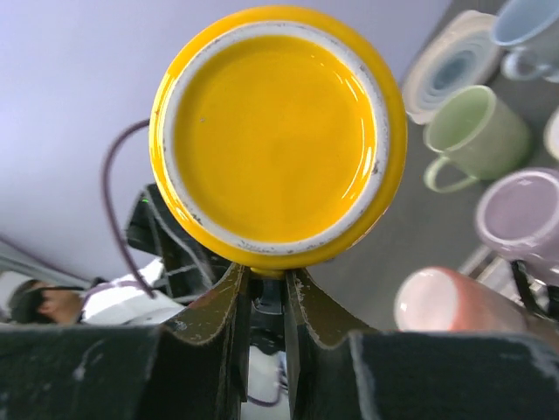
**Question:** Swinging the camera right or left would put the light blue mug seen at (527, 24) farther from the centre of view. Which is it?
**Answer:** left

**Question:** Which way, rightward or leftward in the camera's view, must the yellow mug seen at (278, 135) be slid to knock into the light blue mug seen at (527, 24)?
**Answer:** rightward

